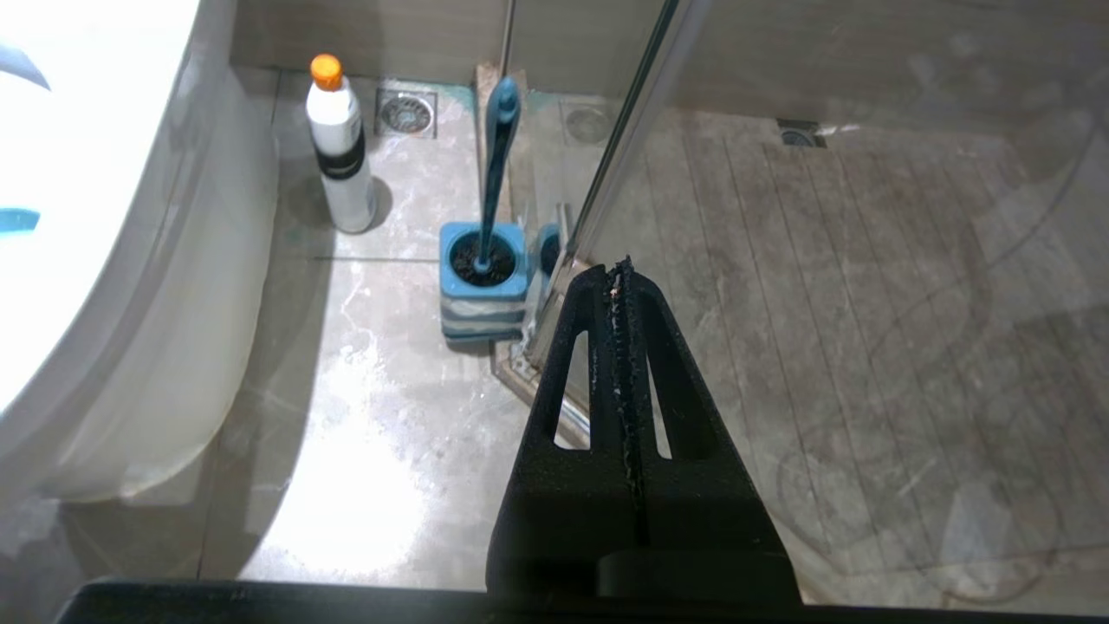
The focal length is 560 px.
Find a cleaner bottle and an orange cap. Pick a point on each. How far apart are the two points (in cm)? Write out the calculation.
Cleaner bottle: pixel (333, 109), depth ≈ 63.9 cm
Orange cap: pixel (325, 63), depth ≈ 61.1 cm
Offset across the image ≈ 4.1 cm
Depth offset = 63.9 - 61.1 = 2.8 cm
Straight-line distance = √(offset across the image² + depth offset²) = √(4.1² + 2.8²) = 5.0 cm
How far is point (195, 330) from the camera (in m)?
0.607
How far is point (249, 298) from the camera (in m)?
0.723
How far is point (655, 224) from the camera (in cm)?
41.1
